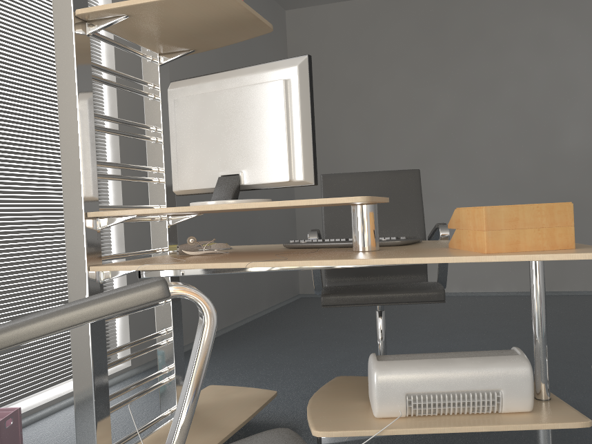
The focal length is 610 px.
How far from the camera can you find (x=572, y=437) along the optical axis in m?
2.19

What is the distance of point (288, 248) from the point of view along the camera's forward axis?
7.14ft

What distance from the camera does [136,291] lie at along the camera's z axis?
642mm

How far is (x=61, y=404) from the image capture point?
9.44 feet

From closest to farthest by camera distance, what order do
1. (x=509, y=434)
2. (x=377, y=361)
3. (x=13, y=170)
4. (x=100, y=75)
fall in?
(x=377, y=361) < (x=509, y=434) < (x=13, y=170) < (x=100, y=75)

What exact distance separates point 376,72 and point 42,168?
3932 millimetres

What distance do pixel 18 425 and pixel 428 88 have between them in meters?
4.81

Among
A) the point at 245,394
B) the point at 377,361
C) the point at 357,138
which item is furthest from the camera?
the point at 357,138

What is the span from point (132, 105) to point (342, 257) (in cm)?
239

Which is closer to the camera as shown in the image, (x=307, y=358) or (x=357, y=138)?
(x=307, y=358)

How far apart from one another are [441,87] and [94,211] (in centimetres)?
471

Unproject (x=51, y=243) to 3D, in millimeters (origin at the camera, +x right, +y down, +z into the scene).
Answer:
(-1189, 104, 2996)

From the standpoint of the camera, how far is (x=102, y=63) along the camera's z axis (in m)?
3.48

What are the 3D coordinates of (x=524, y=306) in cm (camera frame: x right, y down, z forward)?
(189, 70, 504)

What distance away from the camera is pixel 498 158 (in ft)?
18.9

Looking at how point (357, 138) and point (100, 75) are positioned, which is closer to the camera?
point (100, 75)

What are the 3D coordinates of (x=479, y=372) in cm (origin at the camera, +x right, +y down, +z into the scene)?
(49, 40, 164)

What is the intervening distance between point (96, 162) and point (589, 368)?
2.60 meters

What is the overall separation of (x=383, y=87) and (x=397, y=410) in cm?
484

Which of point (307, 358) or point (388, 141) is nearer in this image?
point (307, 358)

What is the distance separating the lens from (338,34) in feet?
20.4

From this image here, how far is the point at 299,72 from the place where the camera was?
173cm

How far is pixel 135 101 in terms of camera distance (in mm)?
3630
